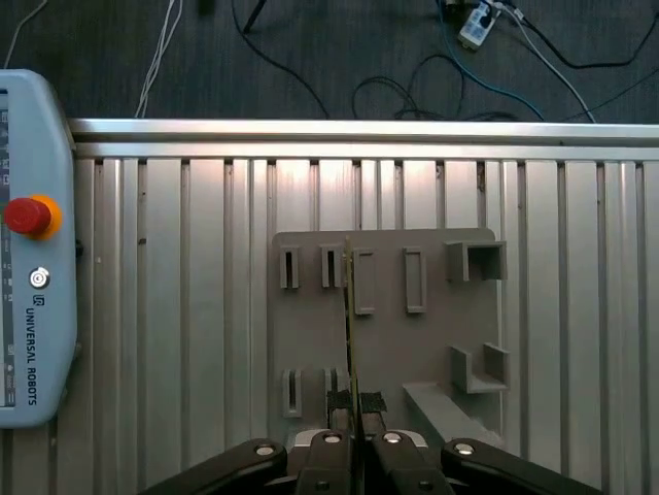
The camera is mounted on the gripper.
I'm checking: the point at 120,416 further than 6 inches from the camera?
yes
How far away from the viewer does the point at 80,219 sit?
37.1 centimeters
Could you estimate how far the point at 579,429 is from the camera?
38.5 centimeters
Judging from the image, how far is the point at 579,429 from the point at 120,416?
42.9 centimeters
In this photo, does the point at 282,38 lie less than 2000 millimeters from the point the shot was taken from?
yes
